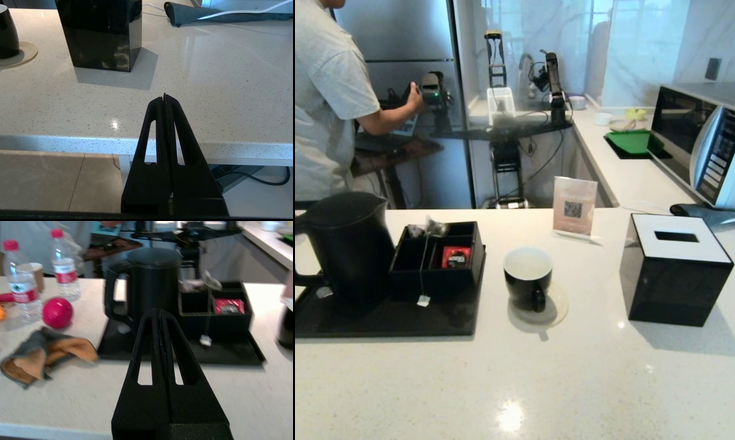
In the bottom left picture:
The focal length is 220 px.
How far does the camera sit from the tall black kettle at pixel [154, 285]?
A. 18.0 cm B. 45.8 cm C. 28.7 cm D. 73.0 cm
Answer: B. 45.8 cm
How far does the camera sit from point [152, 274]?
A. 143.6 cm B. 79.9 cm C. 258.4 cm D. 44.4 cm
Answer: D. 44.4 cm
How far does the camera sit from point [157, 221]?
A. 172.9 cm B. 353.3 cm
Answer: A. 172.9 cm
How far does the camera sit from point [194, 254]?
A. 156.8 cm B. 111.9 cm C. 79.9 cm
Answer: A. 156.8 cm
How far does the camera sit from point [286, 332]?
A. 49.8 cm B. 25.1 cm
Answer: A. 49.8 cm
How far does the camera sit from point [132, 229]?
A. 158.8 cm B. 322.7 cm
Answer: A. 158.8 cm
